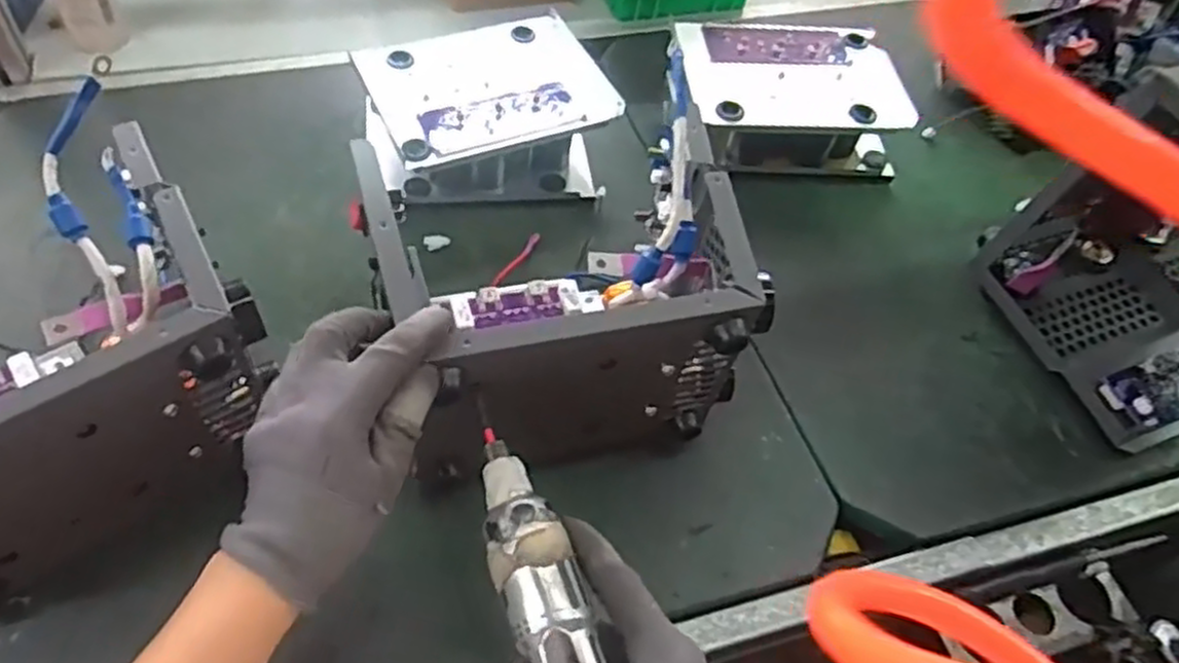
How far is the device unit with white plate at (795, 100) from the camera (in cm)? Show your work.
Edge pixels: (689, 97), (915, 106)
Physical size ≈ 21.4 cm
Size in pixels = sqrt((915 - 689)^2 + (106 - 97)^2) = 226 px
Focal length ≈ 780 px
Distance from the camera = focal length * physical size / size in pixels = 780 * 21.4 / 226 = 73.9 cm
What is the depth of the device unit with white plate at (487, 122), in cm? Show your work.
Edge pixels: (365, 108), (625, 108)
Physical size ≈ 23.3 cm
Size in pixels = 625 - 365 = 260 px
Distance from the camera = focal length * physical size / size in pixels = 780 * 23.3 / 260 = 69.9 cm
